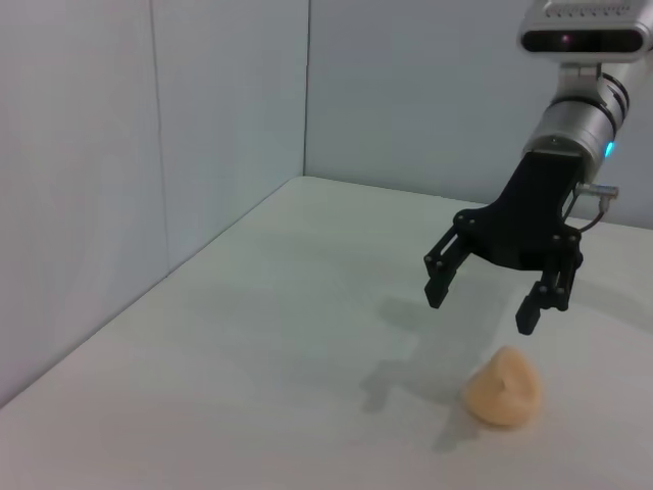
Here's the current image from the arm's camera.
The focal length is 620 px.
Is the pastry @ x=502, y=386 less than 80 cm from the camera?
Yes
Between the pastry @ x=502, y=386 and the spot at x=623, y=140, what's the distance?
Around 53.1 cm
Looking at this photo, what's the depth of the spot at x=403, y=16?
Around 89.4 cm
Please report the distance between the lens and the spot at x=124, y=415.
Around 46.8 cm
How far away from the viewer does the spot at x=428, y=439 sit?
Around 46.8 cm
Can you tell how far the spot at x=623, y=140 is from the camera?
Around 86.9 cm
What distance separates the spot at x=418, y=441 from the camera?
Around 46.5 cm
